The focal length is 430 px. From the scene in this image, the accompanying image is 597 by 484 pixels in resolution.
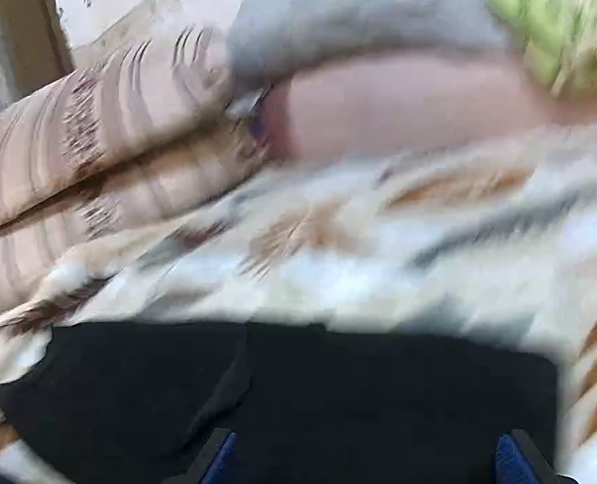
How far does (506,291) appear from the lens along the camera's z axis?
0.815 ft

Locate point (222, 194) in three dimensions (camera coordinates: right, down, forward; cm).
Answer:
(-12.2, -7.7, 67.3)

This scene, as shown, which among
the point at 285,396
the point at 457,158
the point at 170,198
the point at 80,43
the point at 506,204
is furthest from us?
the point at 80,43

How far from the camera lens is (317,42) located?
69.4 cm

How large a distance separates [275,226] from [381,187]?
132mm

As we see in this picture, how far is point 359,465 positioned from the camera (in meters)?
0.15

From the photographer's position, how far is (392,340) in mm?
201

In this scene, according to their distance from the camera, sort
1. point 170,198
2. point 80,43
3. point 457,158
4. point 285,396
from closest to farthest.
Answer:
1. point 285,396
2. point 457,158
3. point 170,198
4. point 80,43

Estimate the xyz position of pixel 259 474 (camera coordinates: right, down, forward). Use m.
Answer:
(-0.019, 0.096, 0.159)

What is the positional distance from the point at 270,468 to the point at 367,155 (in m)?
0.61

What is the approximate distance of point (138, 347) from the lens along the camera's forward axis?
286 mm

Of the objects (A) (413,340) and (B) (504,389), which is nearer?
(B) (504,389)

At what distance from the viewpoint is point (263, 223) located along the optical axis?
488 mm

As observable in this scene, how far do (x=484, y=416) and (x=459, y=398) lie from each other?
14 mm

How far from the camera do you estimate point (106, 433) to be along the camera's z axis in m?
0.23

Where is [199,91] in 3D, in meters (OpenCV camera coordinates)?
(-0.144, -0.215, 0.565)

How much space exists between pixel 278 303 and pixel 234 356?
9.4 centimetres

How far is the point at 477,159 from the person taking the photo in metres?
0.51

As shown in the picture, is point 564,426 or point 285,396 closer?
point 564,426

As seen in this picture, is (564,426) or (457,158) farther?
(457,158)

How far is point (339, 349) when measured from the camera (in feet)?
0.68

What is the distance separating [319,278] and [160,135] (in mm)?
368

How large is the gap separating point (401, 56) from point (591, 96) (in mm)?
304
